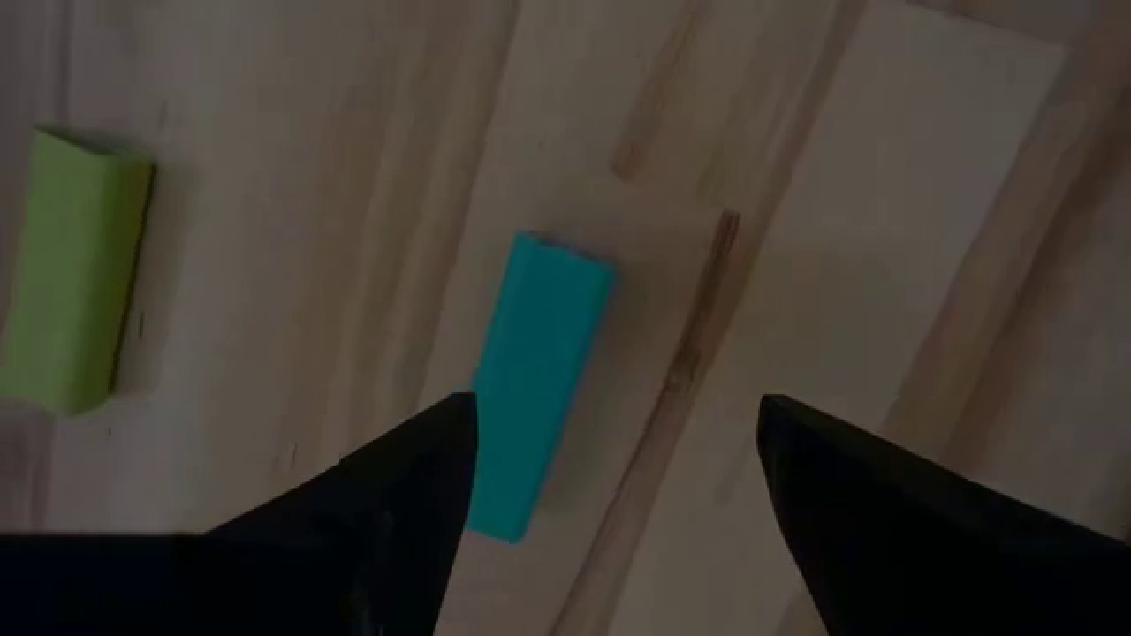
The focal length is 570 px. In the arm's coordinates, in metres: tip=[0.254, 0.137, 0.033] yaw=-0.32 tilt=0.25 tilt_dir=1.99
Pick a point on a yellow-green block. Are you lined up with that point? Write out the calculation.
Yellow-green block: at (71, 269)
Going straight down, the gripper lands at: (634, 377)
Gap right in the picture ≈ -0.144 m
Gap up in the picture ≈ 0.027 m
Picture right, in the arm's axes = (cos(yaw), sin(yaw)) = (cos(-0.32), sin(-0.32)) = (0.949, -0.315)
Picture up, in the arm's axes = (-sin(yaw), cos(yaw)) = (0.315, 0.949)
Move = gap right × picture right + gap up × picture up = -0.144 × (0.949, -0.315) + 0.027 × (0.315, 0.949) = (-0.128, 0.071) m
Goal = tip + move = (0.254, 0.137) + (-0.128, 0.071) = (0.126, 0.208) m
Distance to move = √((-0.128)² + 0.071²) = 0.146 m
Lined up (within 0.02 m)? 0.146 ≥ 0.02, so no
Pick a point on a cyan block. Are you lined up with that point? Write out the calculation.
Cyan block: at (538, 377)
Going straight down, the gripper lands at: (634, 377)
Gap right in the picture ≈ -0.021 m
Gap up in the picture ≈ 0.004 m
Picture right, in the arm's axes = (cos(yaw), sin(yaw)) = (cos(-0.32), sin(-0.32)) = (0.949, -0.315)
Picture up, in the arm's axes = (-sin(yaw), cos(yaw)) = (0.315, 0.949)
Move = gap right × picture right + gap up × picture up = -0.021 × (0.949, -0.315) + 0.004 × (0.315, 0.949) = (-0.019, 0.010) m
Goal = tip + move = (0.254, 0.137) + (-0.019, 0.010) = (0.235, 0.147) m
Distance to move = √((-0.019)² + 0.010²) = 0.021 m
Lined up (within 0.02 m)? 0.021 ≥ 0.02, so no
